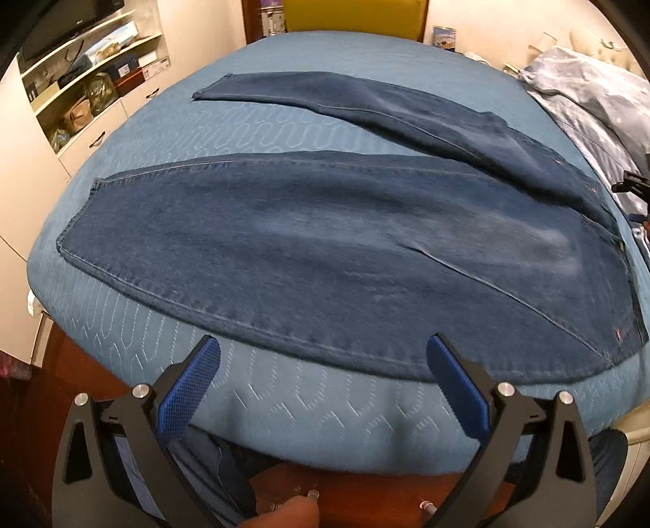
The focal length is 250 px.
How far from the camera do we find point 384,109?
32.1 centimetres

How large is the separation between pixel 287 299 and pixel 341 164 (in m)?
0.16

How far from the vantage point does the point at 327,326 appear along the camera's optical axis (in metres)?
0.18

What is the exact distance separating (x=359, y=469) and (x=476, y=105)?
0.69m

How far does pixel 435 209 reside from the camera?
0.732 feet

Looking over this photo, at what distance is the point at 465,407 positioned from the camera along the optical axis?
0.231 ft

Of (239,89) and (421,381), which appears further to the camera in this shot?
(239,89)

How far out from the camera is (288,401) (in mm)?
157

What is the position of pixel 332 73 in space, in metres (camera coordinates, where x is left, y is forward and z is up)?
(-0.014, 0.393, 0.393)

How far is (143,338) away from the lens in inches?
6.73

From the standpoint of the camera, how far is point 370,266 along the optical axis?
19.8cm

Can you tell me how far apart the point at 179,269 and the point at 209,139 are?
22.7 centimetres

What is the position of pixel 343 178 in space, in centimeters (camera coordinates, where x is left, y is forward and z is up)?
(-1.8, 24.3, 9.1)

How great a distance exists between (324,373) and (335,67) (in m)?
0.67

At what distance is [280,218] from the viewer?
8.77 inches

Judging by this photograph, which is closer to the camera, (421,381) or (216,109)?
(421,381)

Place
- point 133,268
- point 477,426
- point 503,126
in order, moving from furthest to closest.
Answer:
point 503,126, point 133,268, point 477,426

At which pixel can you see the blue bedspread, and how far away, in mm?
[284, 130], 313 mm
